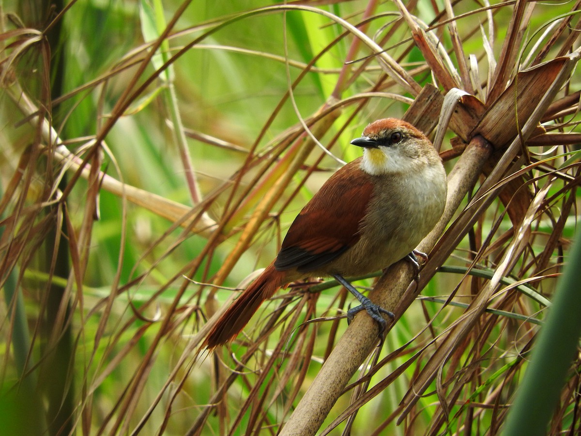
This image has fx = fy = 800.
### Tell me if the bird at 354,223 would slide into a 5.8 inches opening without touching the sides. Format: JSON
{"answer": true}

### What's the range from the camera to the bird at 354,223 (inches)? Format: JSON
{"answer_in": 12.6}

